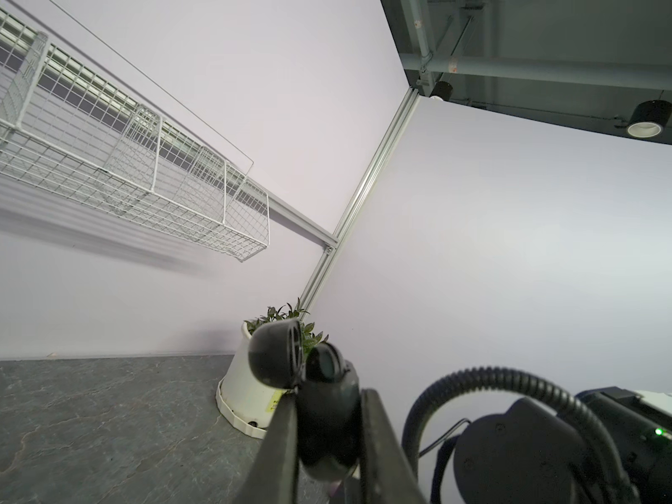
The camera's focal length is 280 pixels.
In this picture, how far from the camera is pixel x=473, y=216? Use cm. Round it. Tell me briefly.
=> 81 cm, roughly.
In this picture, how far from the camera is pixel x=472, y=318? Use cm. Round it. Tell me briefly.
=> 75 cm, roughly.
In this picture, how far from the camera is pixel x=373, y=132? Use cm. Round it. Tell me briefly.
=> 90 cm, roughly.
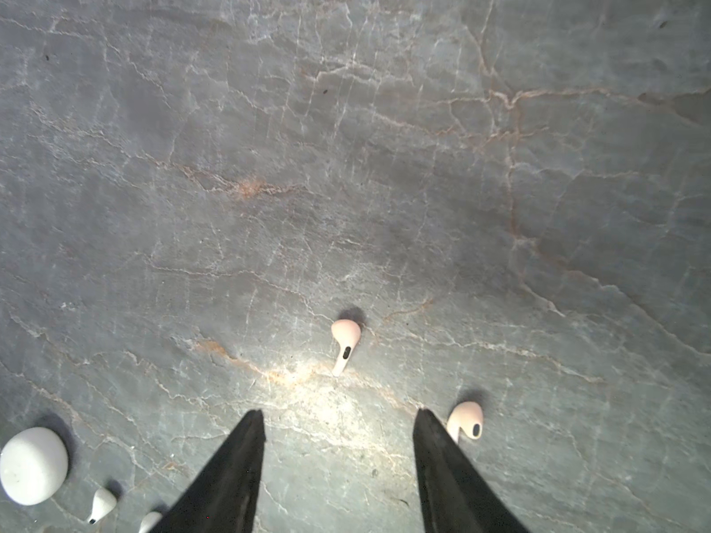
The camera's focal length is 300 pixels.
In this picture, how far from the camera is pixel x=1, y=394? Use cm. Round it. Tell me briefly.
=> 23 cm, roughly.
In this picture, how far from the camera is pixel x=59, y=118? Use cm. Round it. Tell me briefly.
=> 21 cm, roughly.
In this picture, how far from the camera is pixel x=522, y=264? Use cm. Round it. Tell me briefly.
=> 16 cm, roughly.
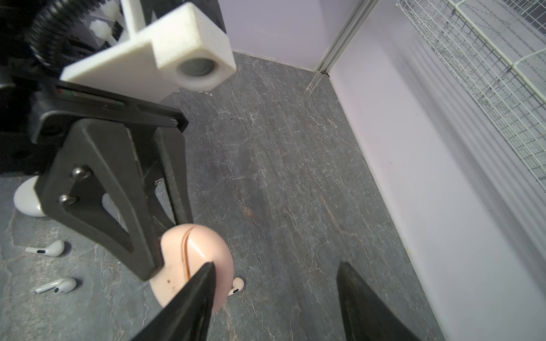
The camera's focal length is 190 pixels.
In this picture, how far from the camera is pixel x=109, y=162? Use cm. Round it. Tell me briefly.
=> 9 cm, roughly.
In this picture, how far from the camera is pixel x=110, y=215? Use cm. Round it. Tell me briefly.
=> 11 cm, roughly.
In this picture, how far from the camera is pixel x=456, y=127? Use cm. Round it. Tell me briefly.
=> 39 cm, roughly.
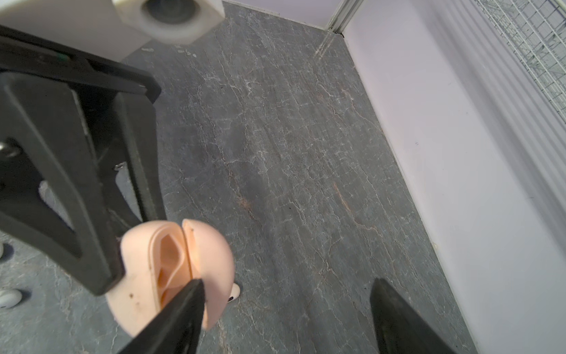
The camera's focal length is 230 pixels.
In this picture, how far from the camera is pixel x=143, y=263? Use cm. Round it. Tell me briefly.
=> 9 cm, roughly.
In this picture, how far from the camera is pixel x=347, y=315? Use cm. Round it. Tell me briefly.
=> 33 cm, roughly.
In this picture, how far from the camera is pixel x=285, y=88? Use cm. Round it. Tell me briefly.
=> 45 cm, roughly.
